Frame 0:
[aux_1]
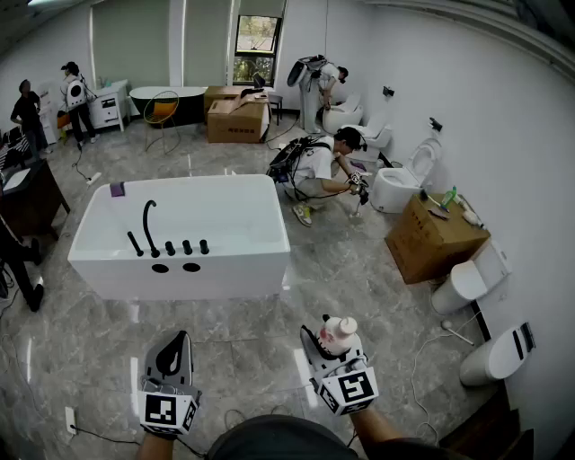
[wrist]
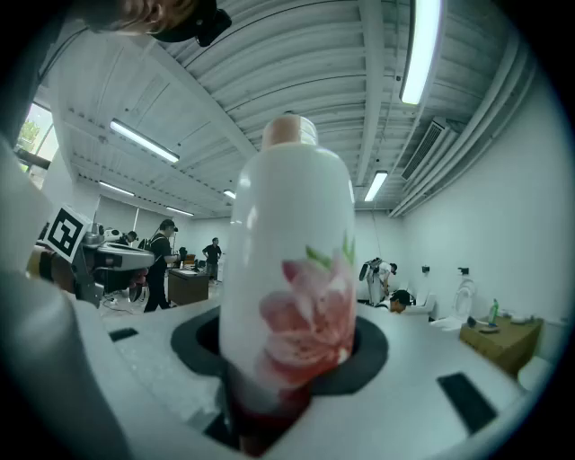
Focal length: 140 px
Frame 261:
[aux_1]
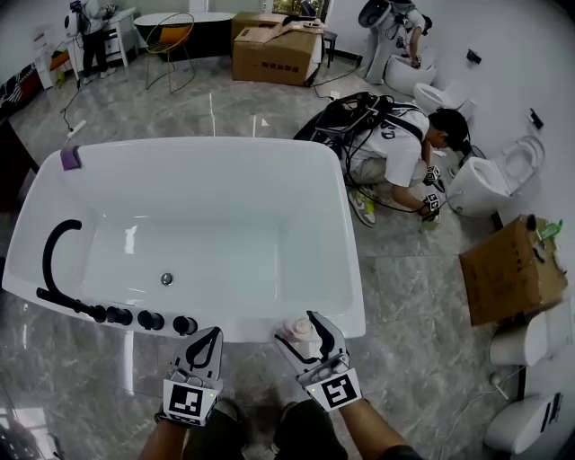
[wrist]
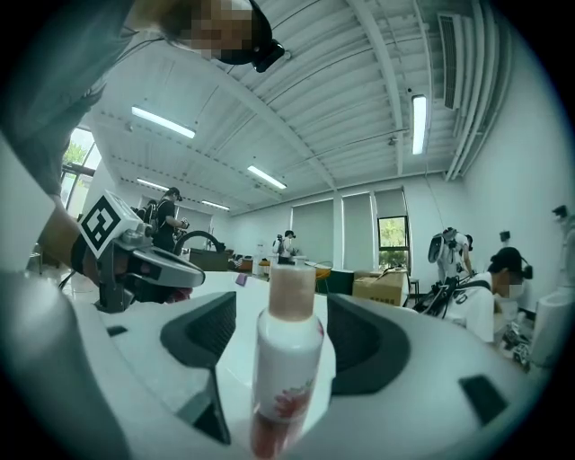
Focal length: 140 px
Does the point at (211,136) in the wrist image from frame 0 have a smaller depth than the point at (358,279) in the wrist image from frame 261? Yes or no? Yes.
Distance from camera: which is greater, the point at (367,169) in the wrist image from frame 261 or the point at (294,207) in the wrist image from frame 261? The point at (294,207) in the wrist image from frame 261.
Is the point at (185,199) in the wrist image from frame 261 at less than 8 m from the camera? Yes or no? Yes.
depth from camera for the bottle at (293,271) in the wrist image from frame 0 0.05 m.
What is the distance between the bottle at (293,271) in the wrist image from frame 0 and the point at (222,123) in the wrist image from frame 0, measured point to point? 1.87 m.
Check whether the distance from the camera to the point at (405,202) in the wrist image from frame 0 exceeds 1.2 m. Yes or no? Yes.
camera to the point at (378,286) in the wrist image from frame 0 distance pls 2.38 m.
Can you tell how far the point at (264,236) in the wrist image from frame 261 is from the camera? 4.79 m.
